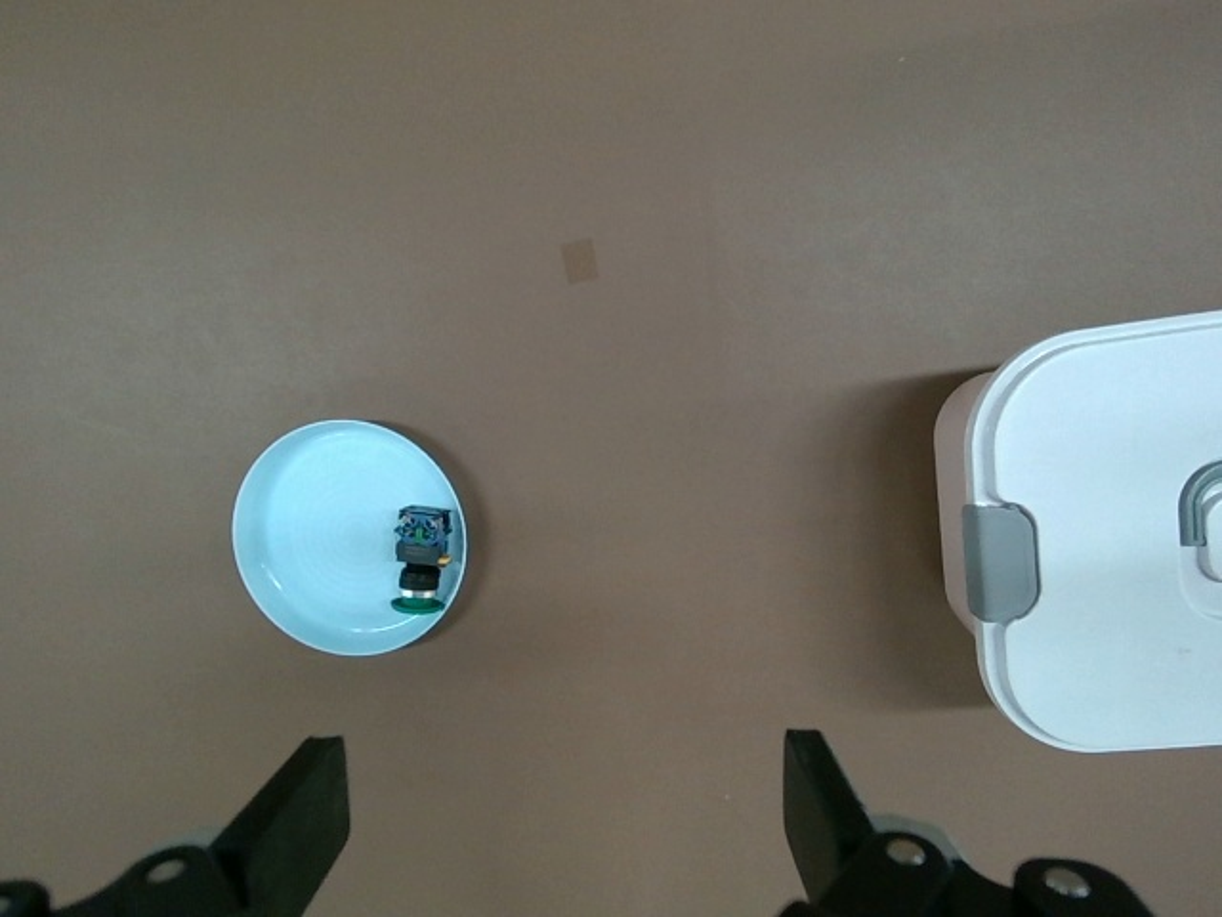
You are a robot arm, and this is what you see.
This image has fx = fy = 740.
Q: Give the depth of the green cap at (417, 606) relative to the camera. In inches, please.
A: Looks like 21.6 inches.
Q: Planning a pinch grasp on the blue plate at (317, 524): how wide is it, in inches?
A: Probably around 7.3 inches.
Q: Estimate depth: the box at (1108, 533). In inches, please.
A: Close to 15.4 inches.
Q: Taking depth into account, what's the distance between the green cap at (417, 606) and the blue plate at (317, 524), in inches?
A: Around 4.4 inches, point to point.
